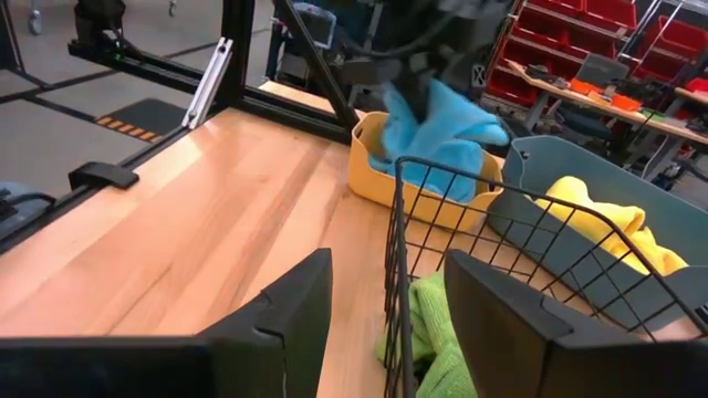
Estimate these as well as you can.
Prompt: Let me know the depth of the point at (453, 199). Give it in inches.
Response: roughly 16.9 in

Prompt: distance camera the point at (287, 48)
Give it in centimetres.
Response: roughly 253.0 cm

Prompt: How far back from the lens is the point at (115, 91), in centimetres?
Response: roughly 216.8 cm

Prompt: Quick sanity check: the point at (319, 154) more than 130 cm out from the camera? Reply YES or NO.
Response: NO

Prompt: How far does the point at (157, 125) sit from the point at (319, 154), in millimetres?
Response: roughly 1816 mm

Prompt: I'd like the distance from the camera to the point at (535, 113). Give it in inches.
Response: roughly 115.6 in

